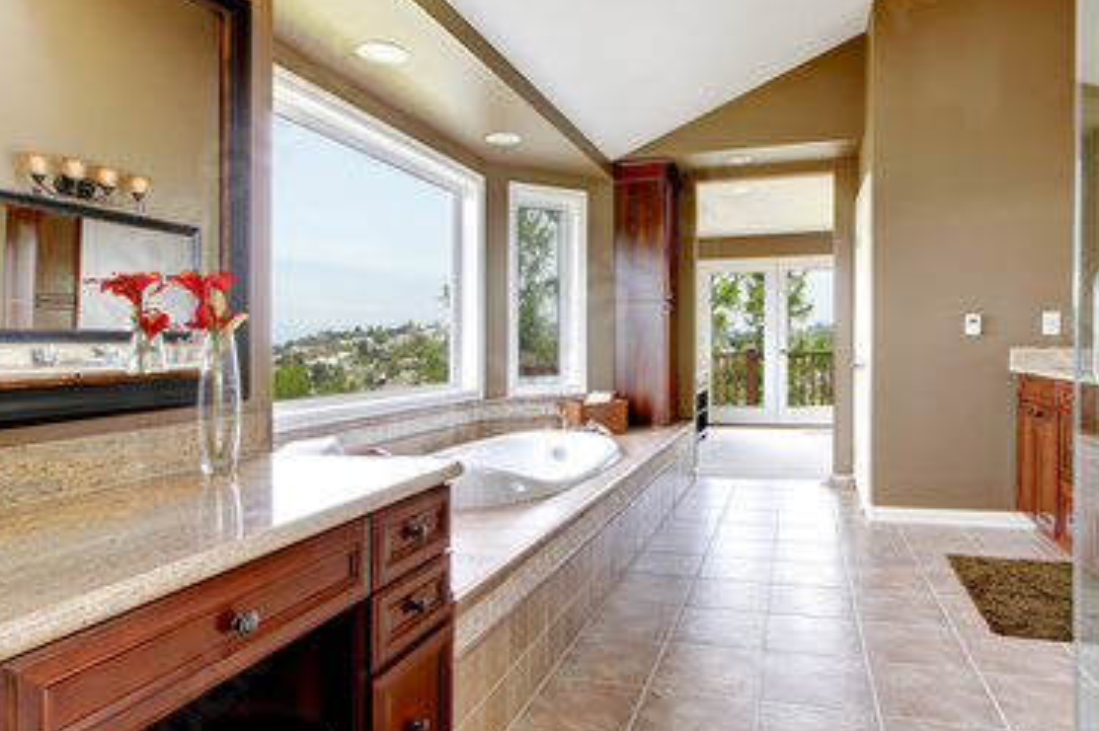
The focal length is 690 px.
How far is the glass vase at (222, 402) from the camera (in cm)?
141.7
